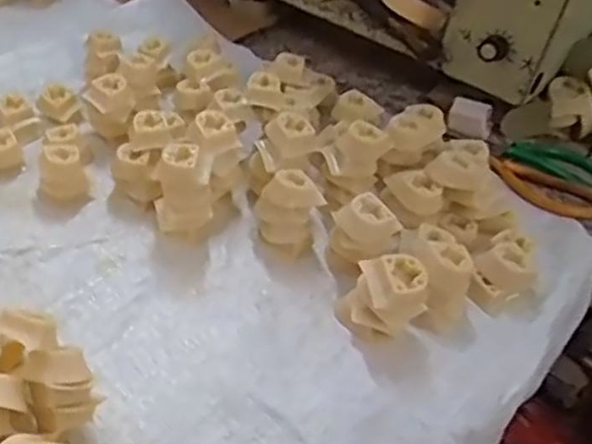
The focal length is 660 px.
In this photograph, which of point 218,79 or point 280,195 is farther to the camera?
point 218,79

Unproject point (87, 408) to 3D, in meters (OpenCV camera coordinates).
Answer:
(-0.130, 0.116, 0.400)

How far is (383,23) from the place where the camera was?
31.35 inches

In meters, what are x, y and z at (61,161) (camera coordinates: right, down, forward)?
(-0.205, -0.052, 0.547)

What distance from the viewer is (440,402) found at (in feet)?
1.641

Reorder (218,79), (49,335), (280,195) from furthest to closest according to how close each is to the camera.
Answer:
1. (218,79)
2. (280,195)
3. (49,335)

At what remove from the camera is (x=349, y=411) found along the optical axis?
0.478 meters

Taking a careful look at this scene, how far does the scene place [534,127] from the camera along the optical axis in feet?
2.603

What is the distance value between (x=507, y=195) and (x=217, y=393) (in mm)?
357

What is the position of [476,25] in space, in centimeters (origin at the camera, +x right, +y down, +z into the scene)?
(17.9, -20.5, 73.1)

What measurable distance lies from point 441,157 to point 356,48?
0.270 meters

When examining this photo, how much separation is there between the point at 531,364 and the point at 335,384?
152mm

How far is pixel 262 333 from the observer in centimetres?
51.2

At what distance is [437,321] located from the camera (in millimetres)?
544

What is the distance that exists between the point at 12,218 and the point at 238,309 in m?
0.210

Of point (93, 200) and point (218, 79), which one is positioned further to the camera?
point (218, 79)

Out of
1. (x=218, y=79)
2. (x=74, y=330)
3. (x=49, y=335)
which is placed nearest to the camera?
(x=49, y=335)

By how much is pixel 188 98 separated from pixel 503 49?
12.68 inches

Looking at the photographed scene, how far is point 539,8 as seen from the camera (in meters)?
0.691

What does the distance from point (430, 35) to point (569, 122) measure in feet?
0.558

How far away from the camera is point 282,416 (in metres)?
0.464

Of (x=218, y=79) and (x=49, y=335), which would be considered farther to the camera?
(x=218, y=79)

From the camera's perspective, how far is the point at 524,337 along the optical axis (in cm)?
56.8
